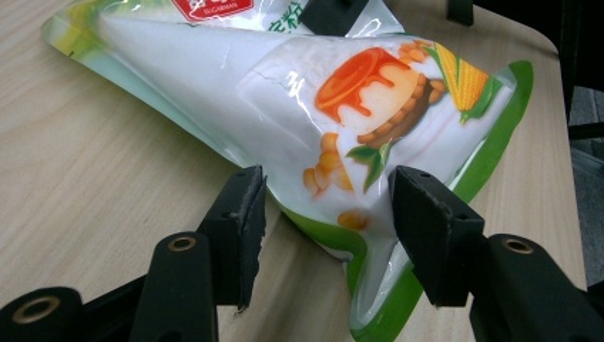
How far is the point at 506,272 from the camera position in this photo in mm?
57

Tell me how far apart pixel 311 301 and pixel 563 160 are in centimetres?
17.0

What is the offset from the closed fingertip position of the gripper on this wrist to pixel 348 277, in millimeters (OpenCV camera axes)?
(8, 33, 6)

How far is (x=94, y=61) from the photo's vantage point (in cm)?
13.2

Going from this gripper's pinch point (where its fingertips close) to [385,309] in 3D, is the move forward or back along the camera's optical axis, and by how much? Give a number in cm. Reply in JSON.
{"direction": "back", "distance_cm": 1.9}

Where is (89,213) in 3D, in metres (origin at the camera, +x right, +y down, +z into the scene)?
(-0.081, 0.016, 0.117)

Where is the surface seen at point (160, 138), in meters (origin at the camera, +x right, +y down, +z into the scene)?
(-0.063, -0.014, 0.138)

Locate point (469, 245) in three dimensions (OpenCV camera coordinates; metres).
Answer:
(0.036, 0.016, 0.066)

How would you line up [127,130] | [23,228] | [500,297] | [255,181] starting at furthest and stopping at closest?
[127,130] → [23,228] → [255,181] → [500,297]

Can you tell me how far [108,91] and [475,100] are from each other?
0.524 ft

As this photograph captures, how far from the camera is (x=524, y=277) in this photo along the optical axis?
55mm

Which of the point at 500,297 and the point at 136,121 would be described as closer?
the point at 500,297

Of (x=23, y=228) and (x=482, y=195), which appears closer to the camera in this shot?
(x=23, y=228)

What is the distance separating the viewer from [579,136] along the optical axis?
3.162ft

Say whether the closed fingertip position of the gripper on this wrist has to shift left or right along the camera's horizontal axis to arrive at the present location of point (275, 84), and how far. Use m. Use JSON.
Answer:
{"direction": "left", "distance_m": 0.018}

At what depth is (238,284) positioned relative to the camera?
6.9cm

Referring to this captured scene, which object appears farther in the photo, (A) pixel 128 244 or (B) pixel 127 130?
(B) pixel 127 130

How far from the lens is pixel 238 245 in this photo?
6.8cm

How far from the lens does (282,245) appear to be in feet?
0.41

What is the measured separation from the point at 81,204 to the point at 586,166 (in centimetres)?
140.4

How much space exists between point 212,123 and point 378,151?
0.183ft

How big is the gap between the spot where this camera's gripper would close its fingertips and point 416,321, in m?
0.06

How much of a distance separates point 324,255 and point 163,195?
0.07 m

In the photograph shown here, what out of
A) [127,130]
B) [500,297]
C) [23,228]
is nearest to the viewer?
[500,297]

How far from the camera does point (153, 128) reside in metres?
0.14

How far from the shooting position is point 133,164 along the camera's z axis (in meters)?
0.13

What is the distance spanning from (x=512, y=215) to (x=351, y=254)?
98 millimetres
